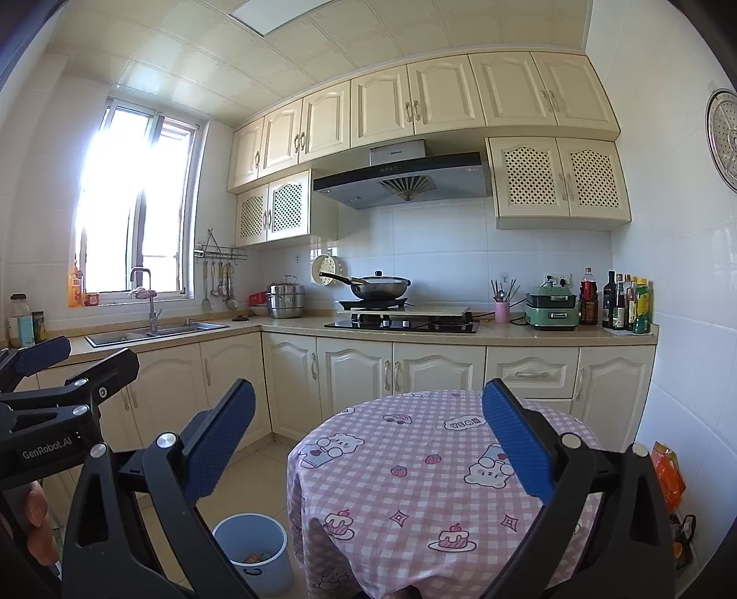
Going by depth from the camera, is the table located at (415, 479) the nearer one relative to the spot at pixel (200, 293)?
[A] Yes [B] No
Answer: [A] Yes
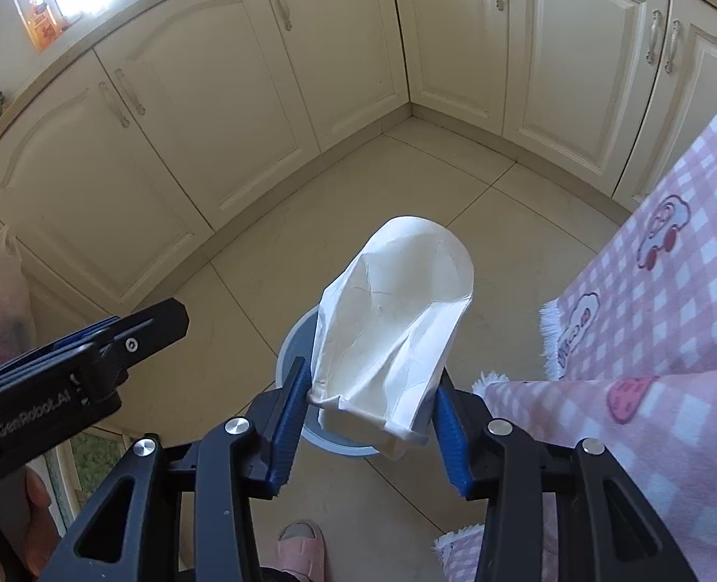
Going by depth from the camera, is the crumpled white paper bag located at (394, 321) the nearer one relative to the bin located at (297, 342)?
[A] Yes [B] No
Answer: [A] Yes
